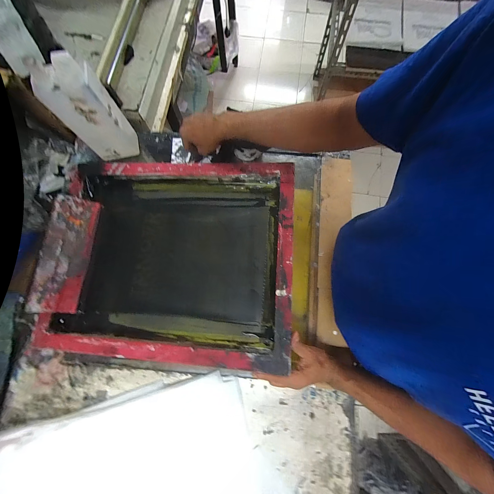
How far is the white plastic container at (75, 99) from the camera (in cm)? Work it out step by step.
Endpoints: (30, 58), (130, 158)
Real size ~ 29.9 cm
Size in pixels = sqrt((130 - 30)**2 + (158 - 58)**2) = 141 px
Focal length ~ 220 px
Distance = focal length * real size / size in pixels = 220 * 29.9 / 141 = 46.7 cm
